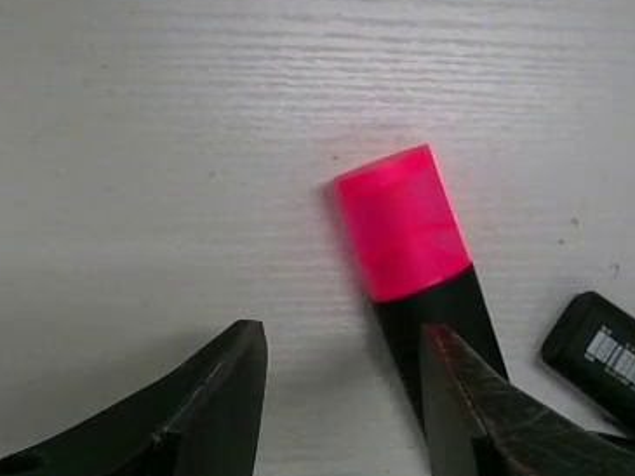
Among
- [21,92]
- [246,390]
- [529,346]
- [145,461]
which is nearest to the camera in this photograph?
[145,461]

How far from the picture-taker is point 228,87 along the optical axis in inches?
6.68

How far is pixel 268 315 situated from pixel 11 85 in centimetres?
8.1

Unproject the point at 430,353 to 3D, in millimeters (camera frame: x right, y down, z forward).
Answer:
(21, 21, 124)

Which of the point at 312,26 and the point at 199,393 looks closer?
the point at 199,393

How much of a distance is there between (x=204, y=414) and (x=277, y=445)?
0.084m

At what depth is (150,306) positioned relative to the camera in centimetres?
17.0

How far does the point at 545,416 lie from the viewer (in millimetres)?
89

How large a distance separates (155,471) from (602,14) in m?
0.168

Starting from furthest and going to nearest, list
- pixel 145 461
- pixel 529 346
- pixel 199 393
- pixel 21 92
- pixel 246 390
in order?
1. pixel 529 346
2. pixel 21 92
3. pixel 246 390
4. pixel 199 393
5. pixel 145 461

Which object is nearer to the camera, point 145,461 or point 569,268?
point 145,461

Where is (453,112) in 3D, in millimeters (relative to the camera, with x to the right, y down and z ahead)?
(36, -33, 178)

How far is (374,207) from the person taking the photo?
0.533 feet

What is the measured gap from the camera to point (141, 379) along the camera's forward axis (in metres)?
0.170

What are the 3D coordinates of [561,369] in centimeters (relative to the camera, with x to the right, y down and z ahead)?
(6.6, 3.5, 17.8)

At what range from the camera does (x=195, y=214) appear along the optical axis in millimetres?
170

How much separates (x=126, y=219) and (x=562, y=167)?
0.115 meters

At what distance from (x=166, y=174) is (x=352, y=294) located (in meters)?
0.055

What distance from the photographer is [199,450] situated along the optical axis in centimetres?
9.5

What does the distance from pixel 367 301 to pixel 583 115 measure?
0.258ft

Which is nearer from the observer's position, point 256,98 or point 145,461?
point 145,461

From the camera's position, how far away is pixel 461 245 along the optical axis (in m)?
0.169

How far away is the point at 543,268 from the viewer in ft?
0.604
